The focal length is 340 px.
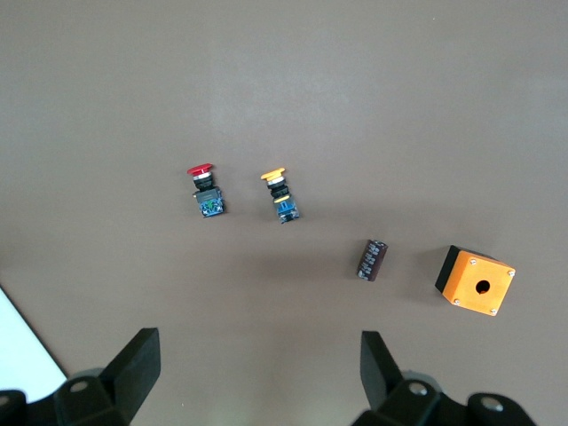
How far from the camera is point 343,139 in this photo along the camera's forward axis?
52.6 centimetres

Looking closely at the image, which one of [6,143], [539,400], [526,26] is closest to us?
[526,26]

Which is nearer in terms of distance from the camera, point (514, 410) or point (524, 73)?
point (514, 410)

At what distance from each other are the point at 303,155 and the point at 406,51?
212mm

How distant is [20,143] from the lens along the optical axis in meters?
0.54

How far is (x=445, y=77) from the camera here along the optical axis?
0.50 meters

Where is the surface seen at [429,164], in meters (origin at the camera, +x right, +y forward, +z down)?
(0.222, 0.529, -0.077)

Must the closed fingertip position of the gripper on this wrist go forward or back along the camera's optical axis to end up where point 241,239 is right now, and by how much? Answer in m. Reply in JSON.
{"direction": "forward", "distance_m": 0.399}

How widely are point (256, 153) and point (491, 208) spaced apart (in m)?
0.38

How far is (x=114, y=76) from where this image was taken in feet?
1.70

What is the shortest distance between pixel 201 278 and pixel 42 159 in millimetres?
318

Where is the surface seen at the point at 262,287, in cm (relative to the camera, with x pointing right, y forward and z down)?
(-4.0, 57.8, 12.4)

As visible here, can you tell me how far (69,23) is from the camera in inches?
19.85

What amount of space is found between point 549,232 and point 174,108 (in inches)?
24.57

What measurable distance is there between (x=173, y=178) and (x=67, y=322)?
1.077 ft

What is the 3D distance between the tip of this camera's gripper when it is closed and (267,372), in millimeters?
499

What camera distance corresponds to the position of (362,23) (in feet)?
1.61

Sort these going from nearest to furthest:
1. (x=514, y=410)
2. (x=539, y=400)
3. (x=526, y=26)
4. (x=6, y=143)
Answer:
(x=514, y=410), (x=526, y=26), (x=6, y=143), (x=539, y=400)

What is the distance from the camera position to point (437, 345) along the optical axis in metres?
0.59

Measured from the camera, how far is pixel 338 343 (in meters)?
0.59

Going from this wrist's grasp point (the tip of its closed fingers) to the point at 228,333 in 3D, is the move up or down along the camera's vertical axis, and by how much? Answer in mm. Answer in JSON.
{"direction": "down", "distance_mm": 147}

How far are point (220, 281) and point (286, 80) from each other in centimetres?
33.9

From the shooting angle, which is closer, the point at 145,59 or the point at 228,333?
the point at 145,59

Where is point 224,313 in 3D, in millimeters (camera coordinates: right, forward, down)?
(-107, 590, 171)

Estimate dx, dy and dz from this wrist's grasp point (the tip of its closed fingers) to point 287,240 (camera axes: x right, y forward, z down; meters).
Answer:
(0.012, 0.397, -0.017)

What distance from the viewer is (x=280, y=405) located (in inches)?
24.57

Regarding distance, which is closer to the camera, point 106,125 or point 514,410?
point 514,410
